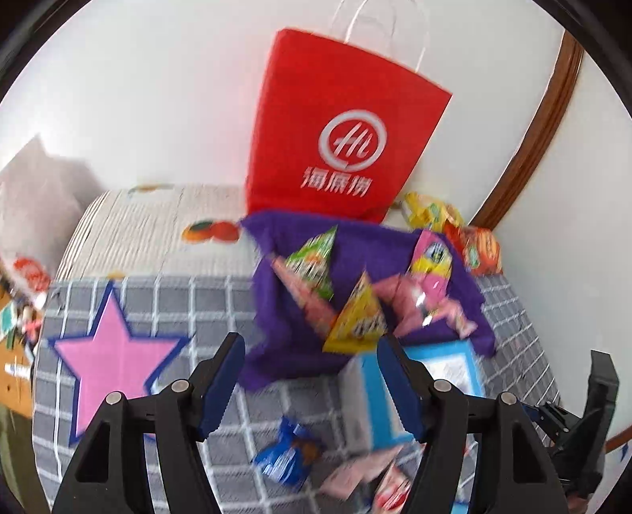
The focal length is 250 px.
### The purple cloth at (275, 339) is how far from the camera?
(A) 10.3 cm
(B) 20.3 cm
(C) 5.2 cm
B

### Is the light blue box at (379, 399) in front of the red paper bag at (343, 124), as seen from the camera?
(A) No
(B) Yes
B

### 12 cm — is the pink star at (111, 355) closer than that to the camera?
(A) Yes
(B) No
B

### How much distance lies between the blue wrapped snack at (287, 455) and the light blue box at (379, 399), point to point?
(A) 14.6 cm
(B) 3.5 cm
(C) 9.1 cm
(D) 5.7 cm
C

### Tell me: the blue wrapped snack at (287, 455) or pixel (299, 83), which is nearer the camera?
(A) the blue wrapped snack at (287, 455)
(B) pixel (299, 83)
A

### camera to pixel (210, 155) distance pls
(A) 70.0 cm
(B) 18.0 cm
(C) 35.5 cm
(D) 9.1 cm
C

